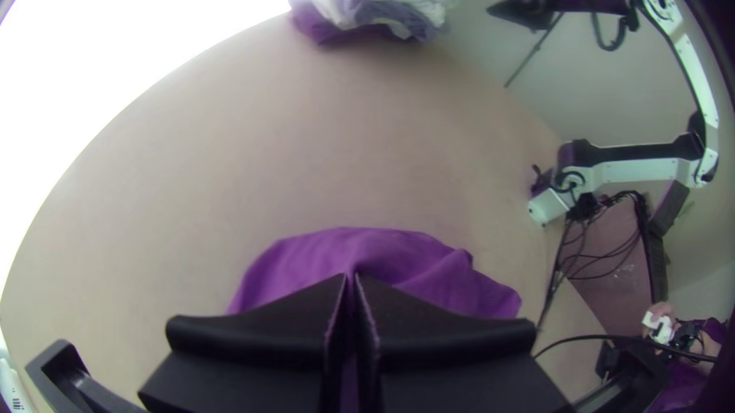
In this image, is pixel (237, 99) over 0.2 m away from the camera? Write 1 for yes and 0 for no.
1
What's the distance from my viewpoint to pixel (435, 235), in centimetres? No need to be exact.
32 cm
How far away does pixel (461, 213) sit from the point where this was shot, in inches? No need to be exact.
14 in
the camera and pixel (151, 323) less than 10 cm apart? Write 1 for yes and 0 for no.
0
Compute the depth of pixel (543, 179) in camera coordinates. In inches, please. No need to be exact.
15 in
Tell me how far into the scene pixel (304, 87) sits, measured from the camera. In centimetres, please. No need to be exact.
38 cm
